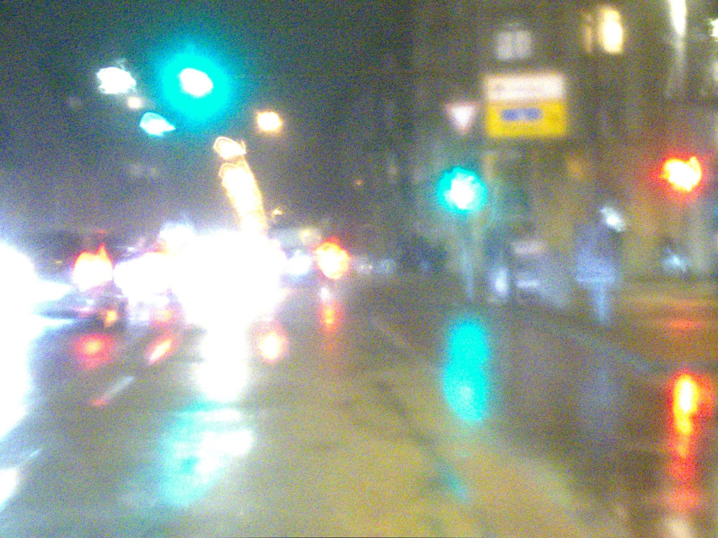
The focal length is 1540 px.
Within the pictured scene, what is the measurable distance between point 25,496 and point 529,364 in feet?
69.0

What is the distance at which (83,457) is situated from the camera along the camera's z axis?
10.7 meters

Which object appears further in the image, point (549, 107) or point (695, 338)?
point (549, 107)

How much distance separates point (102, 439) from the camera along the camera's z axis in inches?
468

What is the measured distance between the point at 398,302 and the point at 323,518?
70.2 feet

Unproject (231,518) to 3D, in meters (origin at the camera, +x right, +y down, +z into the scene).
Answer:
(-0.68, 1.32, 8.17)

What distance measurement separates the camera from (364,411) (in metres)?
13.7

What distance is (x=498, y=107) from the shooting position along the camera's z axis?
29.4m

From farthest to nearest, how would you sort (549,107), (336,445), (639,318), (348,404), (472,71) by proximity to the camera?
1. (472,71)
2. (549,107)
3. (639,318)
4. (348,404)
5. (336,445)

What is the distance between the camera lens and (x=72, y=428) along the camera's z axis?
491 inches

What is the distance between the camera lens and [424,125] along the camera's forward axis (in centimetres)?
3583

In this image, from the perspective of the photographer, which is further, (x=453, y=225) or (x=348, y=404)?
(x=453, y=225)

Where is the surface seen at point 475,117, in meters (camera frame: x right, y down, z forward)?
(2.72, -3.51, 35.74)

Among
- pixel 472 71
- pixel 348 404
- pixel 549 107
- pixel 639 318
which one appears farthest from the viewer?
pixel 472 71

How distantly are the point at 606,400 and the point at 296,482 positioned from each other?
1439 cm

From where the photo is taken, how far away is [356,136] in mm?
35850

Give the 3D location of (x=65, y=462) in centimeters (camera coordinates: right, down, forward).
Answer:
(-198, 130, 1037)

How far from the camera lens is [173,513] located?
8.54 metres

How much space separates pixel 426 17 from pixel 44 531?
93.9 ft

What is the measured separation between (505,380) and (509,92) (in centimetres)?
807

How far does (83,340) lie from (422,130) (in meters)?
11.6

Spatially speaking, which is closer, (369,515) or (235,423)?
(369,515)

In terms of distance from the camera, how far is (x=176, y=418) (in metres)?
13.3
